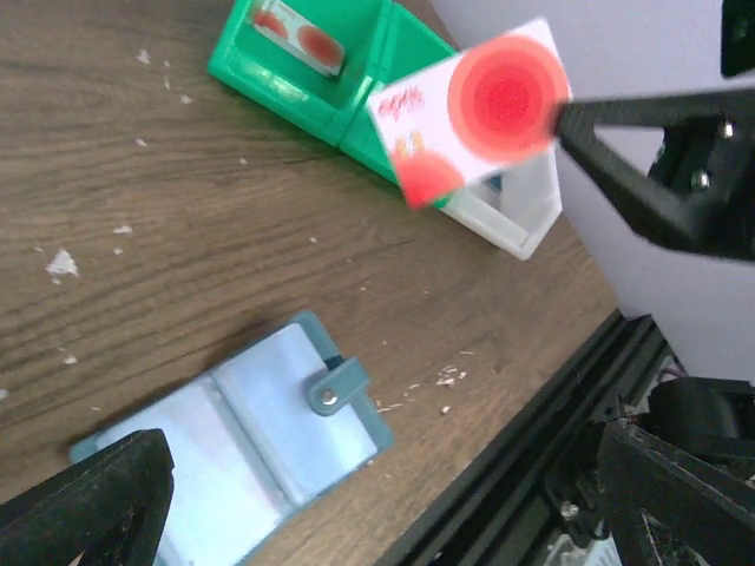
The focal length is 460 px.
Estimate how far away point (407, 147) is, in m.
0.209
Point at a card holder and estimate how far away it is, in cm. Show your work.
Pixel: (274, 425)
Edges: (197, 379), (281, 524)
Apparent size = sqrt((281 - 197)**2 + (524 - 379)**2) = 168 px
Physical size ~ 9.8 cm
Depth = focal length * physical size / apparent size = 460 * 9.8 / 168 = 26.8 cm
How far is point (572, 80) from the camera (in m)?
0.668
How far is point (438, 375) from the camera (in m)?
0.404
